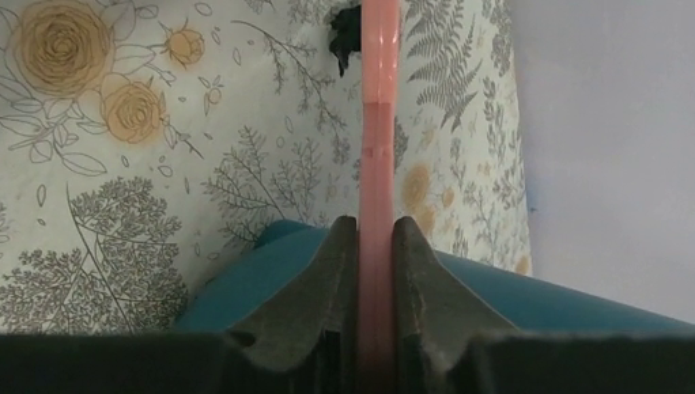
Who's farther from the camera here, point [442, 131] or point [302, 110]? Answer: Point [442, 131]
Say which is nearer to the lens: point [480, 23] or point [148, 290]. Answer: Point [148, 290]
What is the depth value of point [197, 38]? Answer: Roughly 27.8 cm
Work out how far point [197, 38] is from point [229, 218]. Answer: Roughly 9.8 cm
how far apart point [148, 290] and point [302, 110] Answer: Roughly 12.9 cm
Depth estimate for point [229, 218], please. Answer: Roughly 32.5 cm
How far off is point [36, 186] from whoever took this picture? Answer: Roughly 24.1 cm
